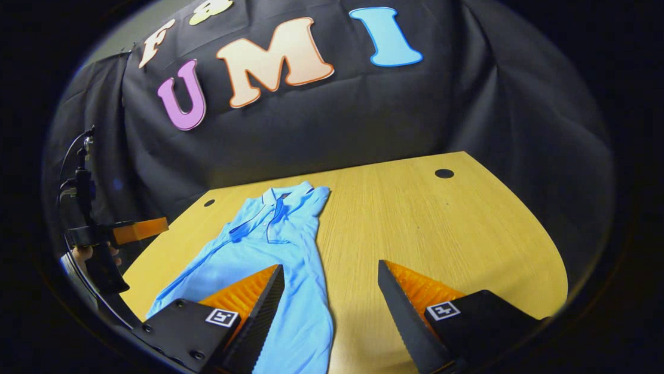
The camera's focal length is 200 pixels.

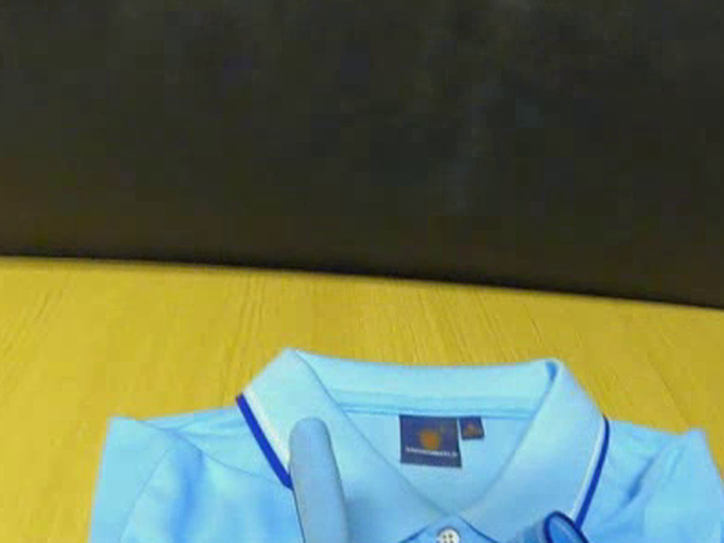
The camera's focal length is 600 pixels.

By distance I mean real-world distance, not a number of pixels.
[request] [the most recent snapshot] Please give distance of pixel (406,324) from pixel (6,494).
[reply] 22.1cm
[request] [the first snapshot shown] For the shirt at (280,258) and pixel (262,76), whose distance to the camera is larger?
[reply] It would be pixel (262,76).
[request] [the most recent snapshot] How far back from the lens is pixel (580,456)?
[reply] Its depth is about 22.0cm.
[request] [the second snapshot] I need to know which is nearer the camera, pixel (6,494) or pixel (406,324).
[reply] Pixel (6,494) is nearer the lens.
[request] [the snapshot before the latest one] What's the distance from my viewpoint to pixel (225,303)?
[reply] 7.5cm or so.
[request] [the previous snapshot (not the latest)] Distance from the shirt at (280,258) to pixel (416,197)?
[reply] Straight line: 32.1cm.
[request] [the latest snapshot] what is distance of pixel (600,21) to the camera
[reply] About 24.6cm from the camera.
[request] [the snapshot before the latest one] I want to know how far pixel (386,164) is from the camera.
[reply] Approximately 58.5cm.
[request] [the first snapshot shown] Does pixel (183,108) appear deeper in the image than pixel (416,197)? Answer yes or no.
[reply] Yes.
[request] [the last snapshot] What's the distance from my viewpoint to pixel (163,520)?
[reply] It's 17.1cm away.
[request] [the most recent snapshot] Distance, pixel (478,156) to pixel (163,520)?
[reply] Around 24.2cm.
